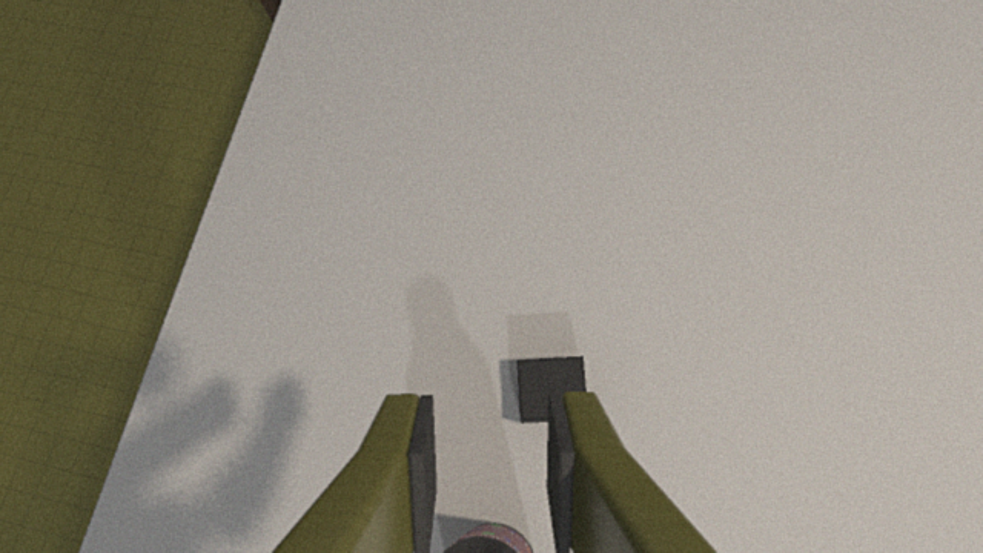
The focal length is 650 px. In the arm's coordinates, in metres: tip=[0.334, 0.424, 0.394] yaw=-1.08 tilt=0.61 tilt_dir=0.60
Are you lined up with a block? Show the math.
Block: at (546, 381)
Spot straight below the gripper: (529, 461)
Offset right in the image: about 0.012 m
Offset up in the image: about 0.048 m
Image right, in the arm's axes = (cos(yaw), sin(yaw)) = (cos(-1.08), sin(-1.08)) = (0.471, -0.882)
Image up, in the arm's axes = (-sin(yaw), cos(yaw)) = (0.882, 0.471)
Move = offset right * image right + offset up * image up = 0.012 * (0.471, -0.882) + 0.048 * (0.882, 0.471) = (0.048, 0.012) m
New position = tip + move = (0.334, 0.424) + (0.048, 0.012) = (0.382, 0.436) m
Length of the move = sqrt(0.048^2 + 0.012^2) = 0.049 m
Lined up (within 0.02 m)? 0.049 >= 0.02, so no
